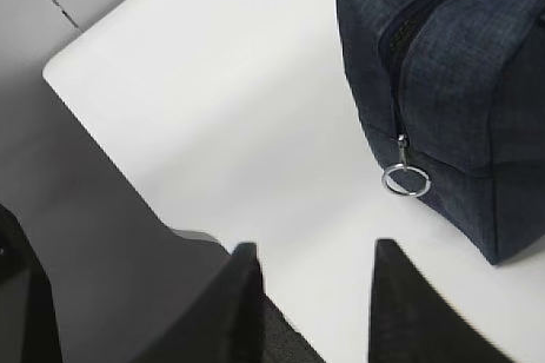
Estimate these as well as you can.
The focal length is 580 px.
What planar move lines the claw up with the bag near (491, 74), no forward motion?
a: left by 7.7 cm / up by 0.5 cm b: right by 7.7 cm / up by 0.5 cm
b: right by 7.7 cm / up by 0.5 cm
What is the depth value of the bag near (491, 74)?
a: 92.7 cm b: 24.1 cm c: 47.3 cm d: 12.3 cm
b: 24.1 cm
